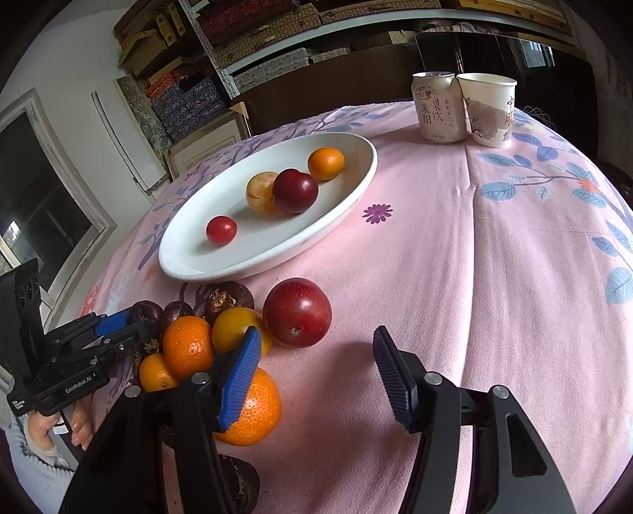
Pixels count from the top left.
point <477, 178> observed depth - 17.9 centimeters
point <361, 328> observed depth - 13.7 centimeters
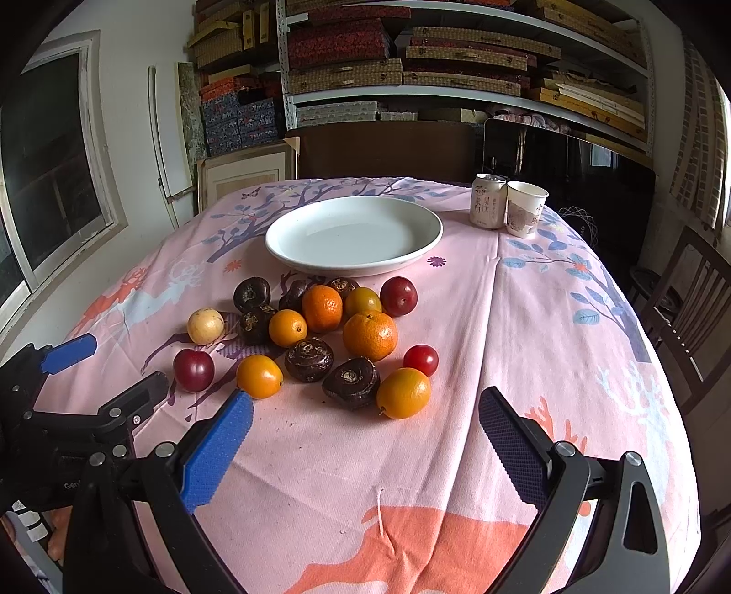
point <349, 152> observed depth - 117.0 centimeters
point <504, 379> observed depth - 21.7 centimeters
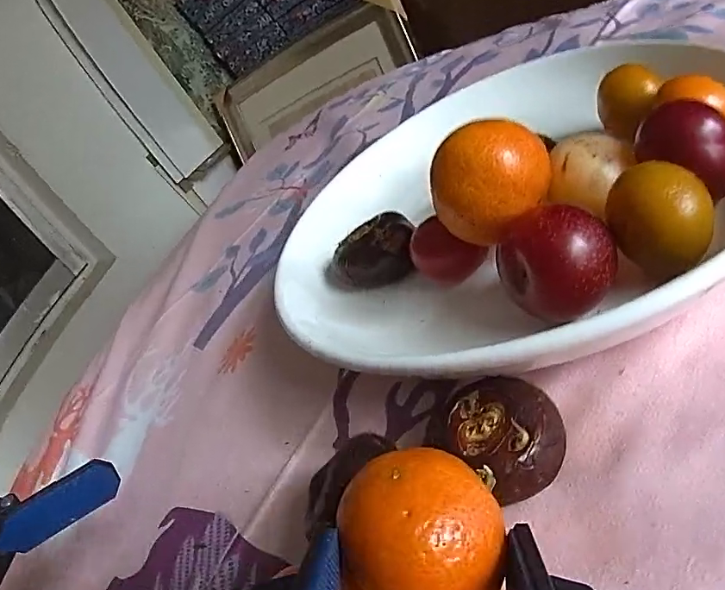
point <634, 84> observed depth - 21.2 centimeters
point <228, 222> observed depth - 52.0 centimeters
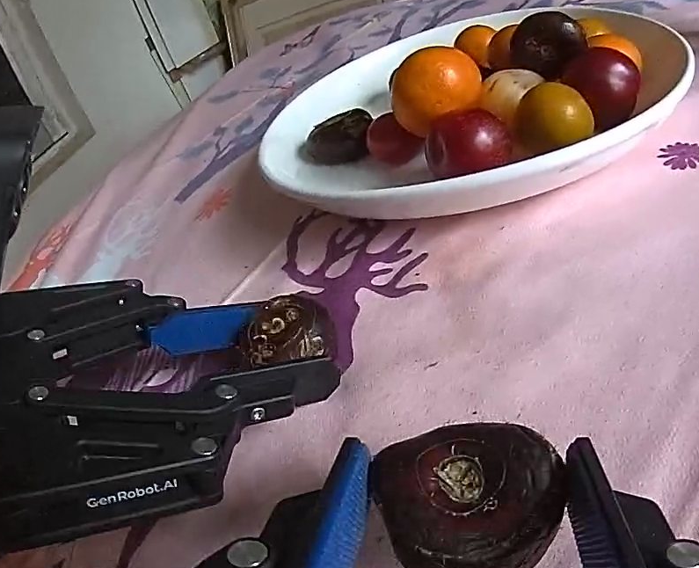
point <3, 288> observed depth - 45.4 centimeters
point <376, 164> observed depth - 30.2 centimeters
